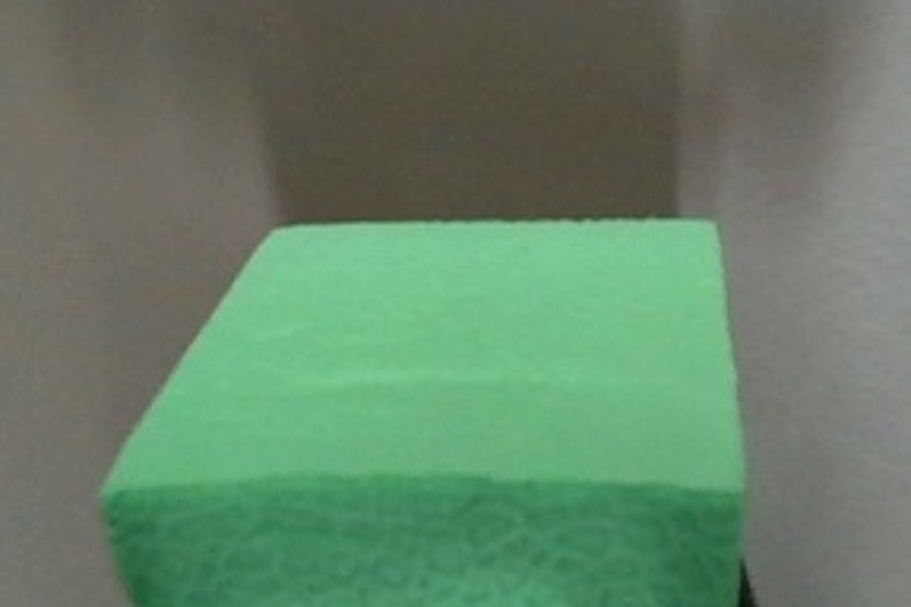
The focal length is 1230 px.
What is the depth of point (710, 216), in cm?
20.2
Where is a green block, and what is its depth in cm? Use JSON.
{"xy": [422, 504], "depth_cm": 10.8}
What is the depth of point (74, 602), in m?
0.250
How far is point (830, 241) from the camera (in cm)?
19.9
